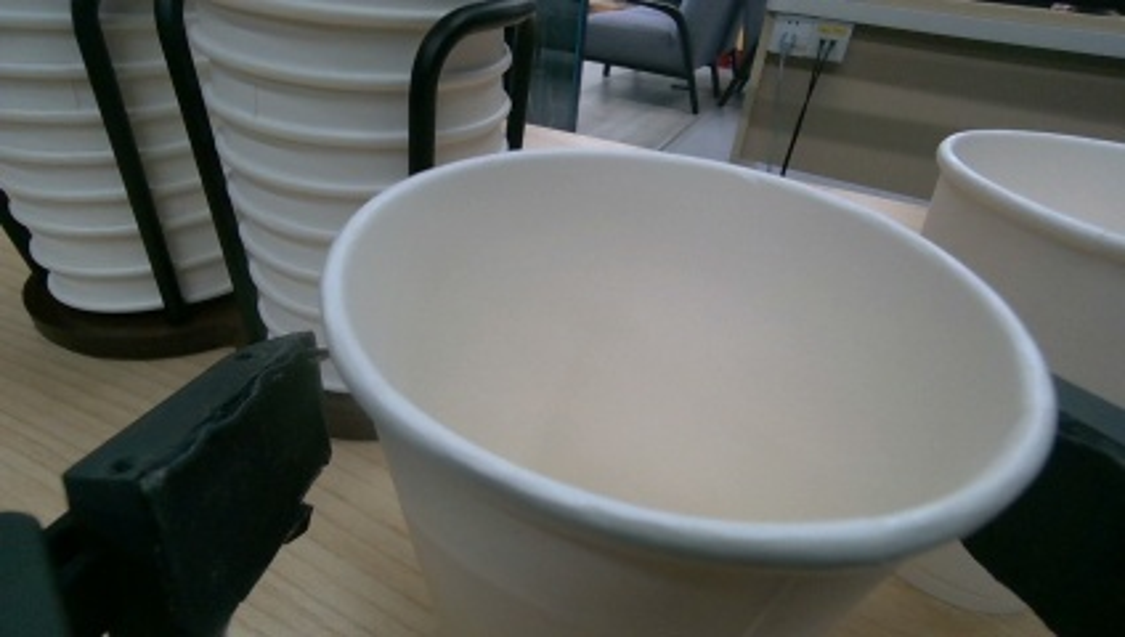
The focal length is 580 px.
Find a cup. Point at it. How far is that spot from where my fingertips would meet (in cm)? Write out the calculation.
Where the fingertips would meet: at (606, 351), depth ≈ 11.2 cm
Cup: at (691, 346), depth ≈ 10.8 cm
Ahead = object depth - fingertip depth = 10.8 - 11.2 = -0.4 cm
Right of the fingertips ≈ 1.6 cm
Down from the fingertips ≈ -0.1 cm
Straight-line distance = sqrt(ahead^2 + right^2 + down^2) = sqrt((-0.4)^2 + 1.6^2 + (-0.1)^2) = 1.7 cm
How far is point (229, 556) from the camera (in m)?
0.062
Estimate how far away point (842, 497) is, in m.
0.082
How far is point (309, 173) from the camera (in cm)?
14.9
